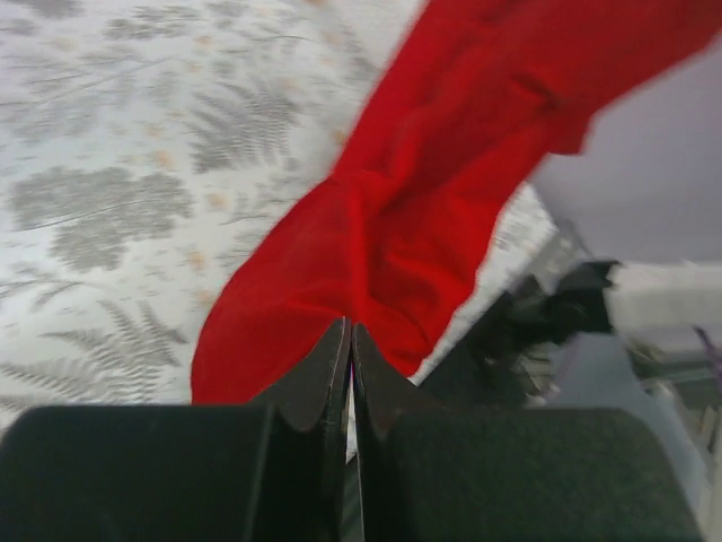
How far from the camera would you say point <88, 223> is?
34.1 centimetres.
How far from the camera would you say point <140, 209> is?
36.6 centimetres.
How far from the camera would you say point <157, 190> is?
37.9 centimetres.
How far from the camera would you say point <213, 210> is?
40.4 centimetres.
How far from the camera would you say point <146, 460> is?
3.0 centimetres.
